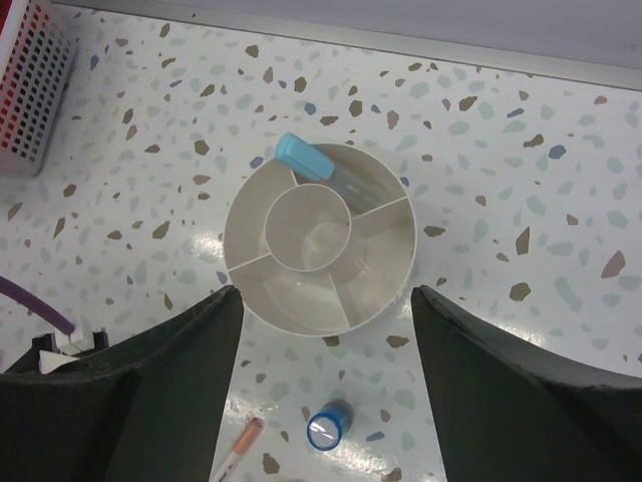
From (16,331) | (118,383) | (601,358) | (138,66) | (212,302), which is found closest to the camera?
(118,383)

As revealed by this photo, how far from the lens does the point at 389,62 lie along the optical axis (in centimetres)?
41.6

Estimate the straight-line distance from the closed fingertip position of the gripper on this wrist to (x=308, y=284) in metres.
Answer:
0.225

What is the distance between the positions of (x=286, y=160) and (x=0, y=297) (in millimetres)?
407

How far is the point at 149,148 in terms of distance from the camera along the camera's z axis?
0.456 metres

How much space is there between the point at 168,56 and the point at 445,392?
512mm

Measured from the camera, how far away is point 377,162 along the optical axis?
0.297 m

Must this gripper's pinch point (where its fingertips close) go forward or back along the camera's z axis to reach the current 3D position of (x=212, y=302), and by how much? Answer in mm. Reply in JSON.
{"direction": "back", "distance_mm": 24}

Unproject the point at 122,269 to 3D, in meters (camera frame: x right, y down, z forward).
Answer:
(-0.226, 0.025, 0.431)

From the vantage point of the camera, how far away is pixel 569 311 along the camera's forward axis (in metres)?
0.334

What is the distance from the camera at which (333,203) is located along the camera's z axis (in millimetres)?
296

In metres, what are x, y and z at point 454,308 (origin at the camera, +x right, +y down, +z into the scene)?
(0.038, 0.019, 0.119)

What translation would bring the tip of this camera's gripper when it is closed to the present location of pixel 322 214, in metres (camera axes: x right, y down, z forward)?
(-0.004, -0.046, 0.188)

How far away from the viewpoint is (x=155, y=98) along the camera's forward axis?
0.469 m

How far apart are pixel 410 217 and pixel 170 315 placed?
0.270 metres

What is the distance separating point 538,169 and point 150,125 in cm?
42.2

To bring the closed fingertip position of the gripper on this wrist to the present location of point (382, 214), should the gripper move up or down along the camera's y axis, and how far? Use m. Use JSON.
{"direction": "up", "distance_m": 0.043}

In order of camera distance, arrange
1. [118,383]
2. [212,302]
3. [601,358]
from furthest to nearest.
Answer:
[601,358]
[212,302]
[118,383]

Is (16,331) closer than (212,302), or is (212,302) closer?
(212,302)

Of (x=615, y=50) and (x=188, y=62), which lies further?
(x=188, y=62)

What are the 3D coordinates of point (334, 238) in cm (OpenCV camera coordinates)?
(0.5, -0.8, 36.0)

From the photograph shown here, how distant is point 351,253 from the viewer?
11.19 inches

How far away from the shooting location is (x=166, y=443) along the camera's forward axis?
8.3 centimetres

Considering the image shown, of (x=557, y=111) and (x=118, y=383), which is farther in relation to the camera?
(x=557, y=111)

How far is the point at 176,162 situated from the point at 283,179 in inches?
7.20

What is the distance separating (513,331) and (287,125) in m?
0.302

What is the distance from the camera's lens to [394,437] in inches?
13.47
